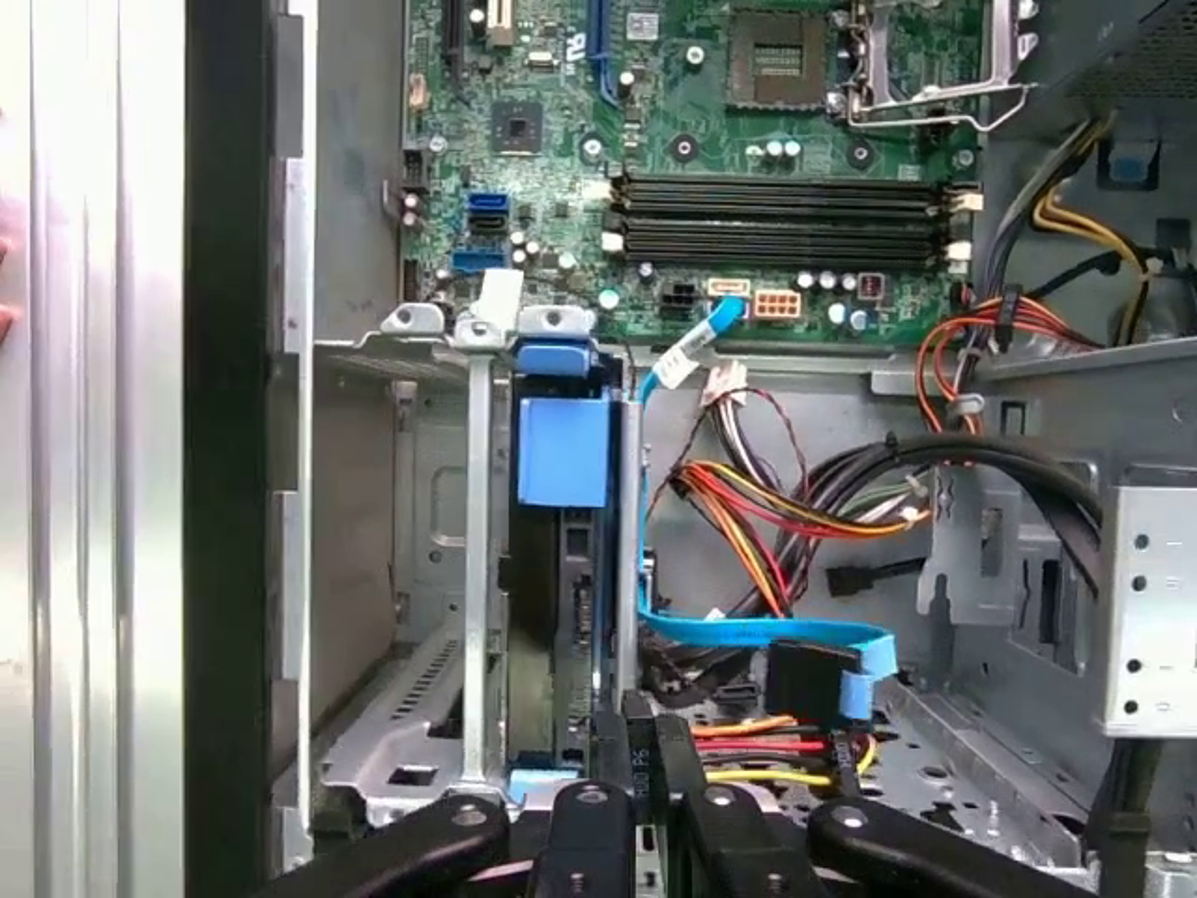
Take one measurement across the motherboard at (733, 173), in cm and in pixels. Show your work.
Physical span ≈ 24.1 cm
Opposite edges: (403, 173), (975, 173)
Apparent span = 975 - 403 = 572 px
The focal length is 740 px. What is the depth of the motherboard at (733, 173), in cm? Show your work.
Depth = focal length · physical span / apparent span = 740 · 24.1 / 572 = 31.2 cm
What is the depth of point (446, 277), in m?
0.32
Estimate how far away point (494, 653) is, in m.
0.19
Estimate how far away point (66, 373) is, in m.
0.34
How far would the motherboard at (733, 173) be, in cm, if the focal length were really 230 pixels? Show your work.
Depth = focal length · physical span / apparent span = 230 · 24.1 / 572 = 9.7 cm
